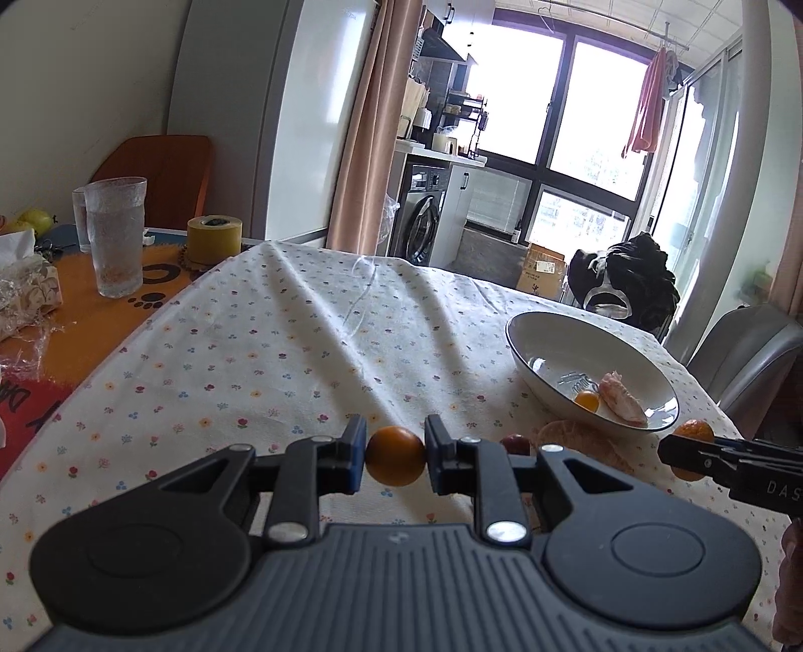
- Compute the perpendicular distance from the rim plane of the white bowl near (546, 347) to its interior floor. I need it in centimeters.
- 3.3 cm
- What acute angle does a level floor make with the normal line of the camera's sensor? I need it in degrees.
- 27 degrees
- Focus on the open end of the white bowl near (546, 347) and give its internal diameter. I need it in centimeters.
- 19.7 cm
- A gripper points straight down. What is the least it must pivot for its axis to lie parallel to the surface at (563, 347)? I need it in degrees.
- 62 degrees
